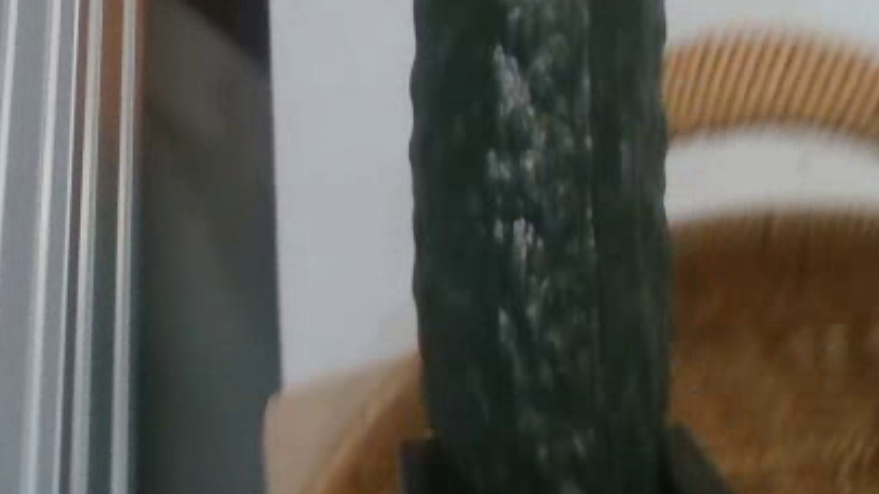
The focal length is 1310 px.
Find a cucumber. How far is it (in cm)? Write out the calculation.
Position in the image: (538, 142)
Endpoints: (417, 240), (667, 238)
Size in the image = √((667 − 417)² + (240 − 238)²) = 250 px
Actual size ≈ 3.0 cm
Distance from the camera = focal length × actual size / size in the image = 1310 × 3.0 / 250 = 15.7 cm
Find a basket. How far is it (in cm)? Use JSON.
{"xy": [838, 342], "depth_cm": 32.3}
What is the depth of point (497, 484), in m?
0.15
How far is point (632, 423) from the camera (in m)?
0.15
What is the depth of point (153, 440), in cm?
62.6
